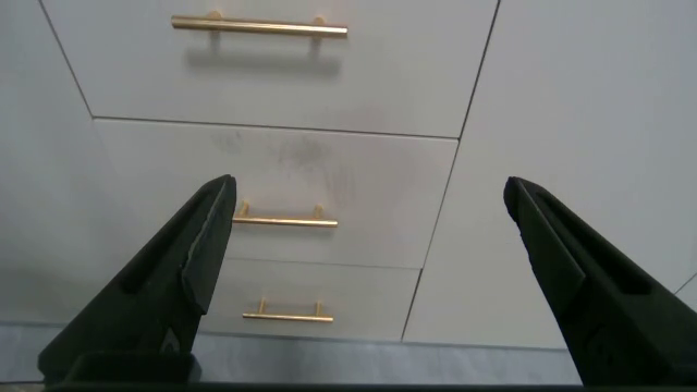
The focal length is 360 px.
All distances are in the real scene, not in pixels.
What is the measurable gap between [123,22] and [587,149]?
19.13 inches

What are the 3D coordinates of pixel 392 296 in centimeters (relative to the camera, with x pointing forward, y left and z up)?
(57.6, -7.5, -16.3)

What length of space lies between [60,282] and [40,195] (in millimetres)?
217

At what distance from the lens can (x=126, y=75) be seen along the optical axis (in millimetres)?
337

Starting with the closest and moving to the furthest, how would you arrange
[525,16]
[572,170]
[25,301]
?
[525,16] → [572,170] → [25,301]

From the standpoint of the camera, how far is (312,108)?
36.0cm

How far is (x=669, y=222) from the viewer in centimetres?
48.1

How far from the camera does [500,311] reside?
61.1 centimetres

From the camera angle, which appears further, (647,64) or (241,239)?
(241,239)

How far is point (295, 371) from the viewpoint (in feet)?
2.299

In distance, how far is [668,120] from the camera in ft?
1.222

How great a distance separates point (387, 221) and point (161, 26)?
32.3 centimetres

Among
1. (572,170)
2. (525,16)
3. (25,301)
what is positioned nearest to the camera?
(525,16)

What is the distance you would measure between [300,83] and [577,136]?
0.996ft

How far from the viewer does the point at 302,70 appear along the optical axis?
0.335 metres

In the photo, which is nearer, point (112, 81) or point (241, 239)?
point (112, 81)

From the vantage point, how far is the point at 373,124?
37.2 centimetres

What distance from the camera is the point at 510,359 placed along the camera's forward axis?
2.418 feet

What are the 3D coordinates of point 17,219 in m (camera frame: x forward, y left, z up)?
(0.483, 0.453, -0.031)

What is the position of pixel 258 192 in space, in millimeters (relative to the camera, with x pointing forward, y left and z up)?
(431, 107, 5)

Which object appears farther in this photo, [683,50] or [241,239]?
[241,239]

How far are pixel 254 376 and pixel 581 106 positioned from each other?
2.301ft

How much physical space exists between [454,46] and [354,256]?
11.99 inches
